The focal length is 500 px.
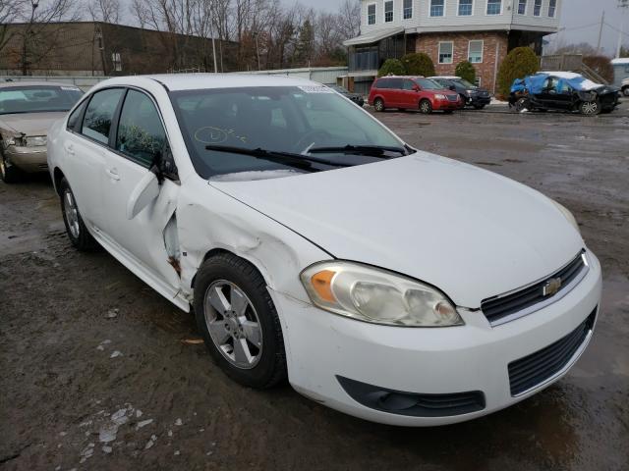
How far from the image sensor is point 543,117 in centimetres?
1970

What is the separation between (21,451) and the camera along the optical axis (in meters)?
2.27

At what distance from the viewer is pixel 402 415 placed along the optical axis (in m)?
1.98

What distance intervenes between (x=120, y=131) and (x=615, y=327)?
3635 mm

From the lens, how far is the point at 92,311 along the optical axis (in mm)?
3580

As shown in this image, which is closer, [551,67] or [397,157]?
[397,157]

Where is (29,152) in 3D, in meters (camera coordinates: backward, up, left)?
(-7.07, 1.17, 4.01)

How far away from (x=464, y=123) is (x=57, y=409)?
17.7 meters

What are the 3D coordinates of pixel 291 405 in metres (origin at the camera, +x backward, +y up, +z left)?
(-2.54, -0.86, 0.12)

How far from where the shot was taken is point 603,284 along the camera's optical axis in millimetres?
3939

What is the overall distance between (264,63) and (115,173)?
58539 millimetres

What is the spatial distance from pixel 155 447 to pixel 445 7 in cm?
3576

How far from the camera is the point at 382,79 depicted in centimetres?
2378

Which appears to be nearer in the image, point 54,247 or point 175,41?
point 54,247

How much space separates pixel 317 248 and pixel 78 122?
3.33 metres

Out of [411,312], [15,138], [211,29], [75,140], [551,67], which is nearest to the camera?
[411,312]

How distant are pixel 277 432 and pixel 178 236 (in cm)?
119

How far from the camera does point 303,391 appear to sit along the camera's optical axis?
7.14 feet

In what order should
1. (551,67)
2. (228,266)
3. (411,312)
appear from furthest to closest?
(551,67), (228,266), (411,312)

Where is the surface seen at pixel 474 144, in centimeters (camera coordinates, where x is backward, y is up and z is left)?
(-1217, 220, -387)

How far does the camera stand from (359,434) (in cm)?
235

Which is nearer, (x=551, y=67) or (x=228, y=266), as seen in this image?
(x=228, y=266)

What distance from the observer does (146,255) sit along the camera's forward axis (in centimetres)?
322
